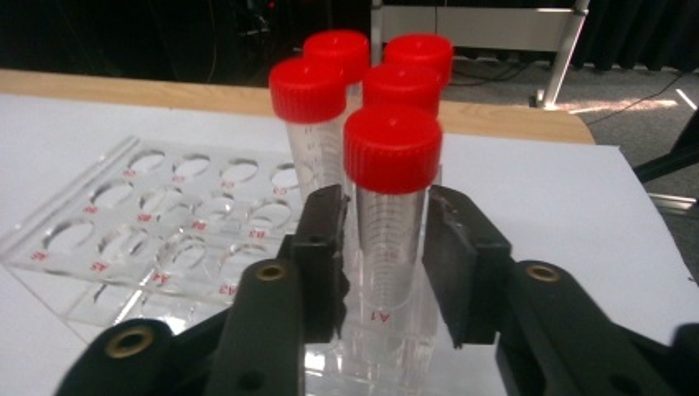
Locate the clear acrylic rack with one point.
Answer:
(124,223)

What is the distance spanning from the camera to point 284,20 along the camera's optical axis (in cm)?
191.4

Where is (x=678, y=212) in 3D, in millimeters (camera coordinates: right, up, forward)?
(1007, -46, 1087)

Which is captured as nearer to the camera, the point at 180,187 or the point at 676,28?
the point at 180,187

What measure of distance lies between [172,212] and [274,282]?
9.6cm

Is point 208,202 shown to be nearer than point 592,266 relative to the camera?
Yes

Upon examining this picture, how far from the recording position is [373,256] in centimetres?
7.7

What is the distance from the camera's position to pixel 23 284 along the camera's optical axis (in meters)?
0.204

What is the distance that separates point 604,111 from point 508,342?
5.928ft

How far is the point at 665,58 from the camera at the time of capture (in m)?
1.671

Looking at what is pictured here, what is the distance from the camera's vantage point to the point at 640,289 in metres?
0.184

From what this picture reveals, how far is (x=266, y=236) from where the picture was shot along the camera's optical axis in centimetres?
13.1

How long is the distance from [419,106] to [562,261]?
162mm

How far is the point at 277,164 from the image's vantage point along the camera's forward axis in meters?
0.163

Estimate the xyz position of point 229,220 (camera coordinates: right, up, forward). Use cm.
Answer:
(-4.6, -0.9, 13.9)

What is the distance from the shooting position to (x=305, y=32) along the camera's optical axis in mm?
1802

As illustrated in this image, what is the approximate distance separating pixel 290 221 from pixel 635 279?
0.606 feet

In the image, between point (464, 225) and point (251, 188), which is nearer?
point (464, 225)
